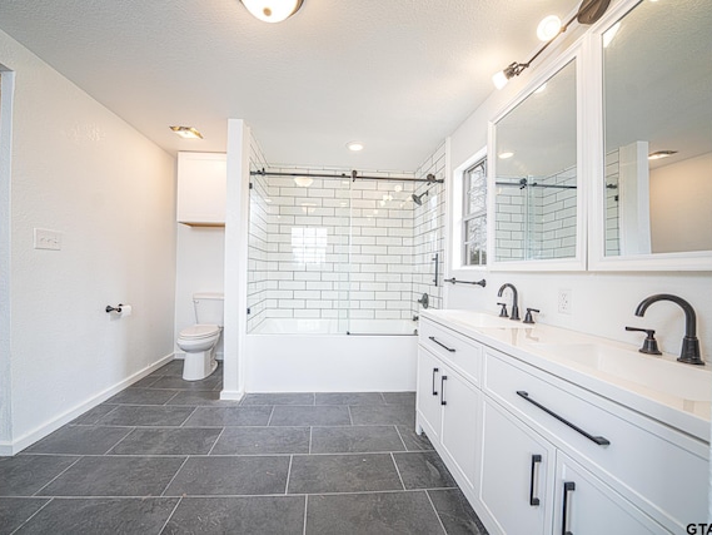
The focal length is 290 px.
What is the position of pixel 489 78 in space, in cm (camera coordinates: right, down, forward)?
(86, -122, 190)

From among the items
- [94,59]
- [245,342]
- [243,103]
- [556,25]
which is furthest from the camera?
[245,342]

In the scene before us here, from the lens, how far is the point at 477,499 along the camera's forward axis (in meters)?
1.27

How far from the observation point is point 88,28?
150 cm

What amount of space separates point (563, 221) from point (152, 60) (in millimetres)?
2500

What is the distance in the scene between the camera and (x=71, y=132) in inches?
78.5

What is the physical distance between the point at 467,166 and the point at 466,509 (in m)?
2.31

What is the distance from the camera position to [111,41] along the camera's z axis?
1586mm

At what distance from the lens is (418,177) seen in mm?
3587

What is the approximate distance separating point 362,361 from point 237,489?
148 cm

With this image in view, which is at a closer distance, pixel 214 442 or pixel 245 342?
pixel 214 442

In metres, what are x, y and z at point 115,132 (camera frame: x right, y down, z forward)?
(-2.06, -1.16, 2.42)

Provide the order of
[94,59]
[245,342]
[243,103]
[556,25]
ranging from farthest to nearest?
1. [245,342]
2. [243,103]
3. [94,59]
4. [556,25]

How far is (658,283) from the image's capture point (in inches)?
41.4

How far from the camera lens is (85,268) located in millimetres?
2152

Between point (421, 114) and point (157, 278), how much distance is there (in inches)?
121

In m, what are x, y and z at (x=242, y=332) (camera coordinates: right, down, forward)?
(-1.02, 0.58, 2.56)

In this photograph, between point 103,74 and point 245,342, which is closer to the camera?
point 103,74

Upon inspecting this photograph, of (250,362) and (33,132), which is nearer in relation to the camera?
(33,132)

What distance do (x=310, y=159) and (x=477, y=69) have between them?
1.98 meters

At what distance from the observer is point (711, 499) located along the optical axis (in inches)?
16.1

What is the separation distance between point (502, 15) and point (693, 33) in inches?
29.5

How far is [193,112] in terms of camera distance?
7.64ft
